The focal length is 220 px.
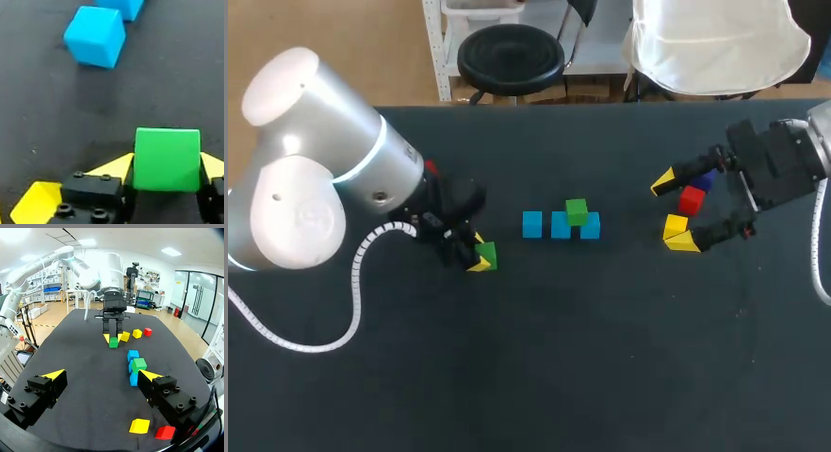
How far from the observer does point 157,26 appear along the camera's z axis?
15.8 centimetres

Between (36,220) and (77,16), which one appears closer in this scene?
(36,220)

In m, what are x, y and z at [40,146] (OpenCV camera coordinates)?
(-0.051, 0.025, 0.147)

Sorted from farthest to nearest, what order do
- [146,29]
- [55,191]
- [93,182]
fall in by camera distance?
[146,29]
[55,191]
[93,182]

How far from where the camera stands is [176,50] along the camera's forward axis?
0.147 meters

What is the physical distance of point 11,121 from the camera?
6.28 inches

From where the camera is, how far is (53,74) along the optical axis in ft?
0.541

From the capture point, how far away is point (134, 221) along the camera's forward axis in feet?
0.389

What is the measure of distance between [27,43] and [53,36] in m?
0.028

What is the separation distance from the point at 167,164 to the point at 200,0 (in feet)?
0.477

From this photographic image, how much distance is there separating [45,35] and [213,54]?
144mm

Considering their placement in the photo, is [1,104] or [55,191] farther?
[1,104]

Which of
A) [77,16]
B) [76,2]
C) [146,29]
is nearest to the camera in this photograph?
[77,16]

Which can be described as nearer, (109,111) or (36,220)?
(36,220)

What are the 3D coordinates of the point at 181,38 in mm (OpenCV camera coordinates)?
(51, -55, 150)

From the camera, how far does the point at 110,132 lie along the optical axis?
13.9 centimetres

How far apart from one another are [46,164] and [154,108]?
8.3 centimetres

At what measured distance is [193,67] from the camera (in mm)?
140

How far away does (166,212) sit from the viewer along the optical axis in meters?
0.116

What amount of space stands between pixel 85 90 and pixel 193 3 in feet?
0.383

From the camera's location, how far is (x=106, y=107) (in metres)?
0.146

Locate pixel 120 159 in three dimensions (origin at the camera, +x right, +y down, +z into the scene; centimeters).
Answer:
(0.4, 2.4, 10.6)

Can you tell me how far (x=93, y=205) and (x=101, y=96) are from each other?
0.086 meters
